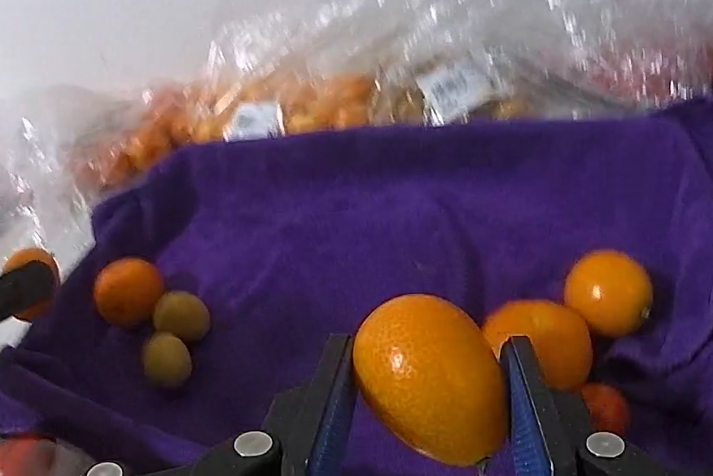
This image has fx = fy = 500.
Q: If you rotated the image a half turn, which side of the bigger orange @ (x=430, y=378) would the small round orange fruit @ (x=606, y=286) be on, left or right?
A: left
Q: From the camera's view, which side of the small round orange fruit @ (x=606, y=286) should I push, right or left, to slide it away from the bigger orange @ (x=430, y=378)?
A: left
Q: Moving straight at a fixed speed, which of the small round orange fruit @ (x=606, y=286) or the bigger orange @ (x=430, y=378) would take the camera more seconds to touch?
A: the small round orange fruit
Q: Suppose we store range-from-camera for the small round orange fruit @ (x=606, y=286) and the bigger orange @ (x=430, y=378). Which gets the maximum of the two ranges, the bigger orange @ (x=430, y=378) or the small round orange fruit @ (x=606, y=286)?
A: the small round orange fruit
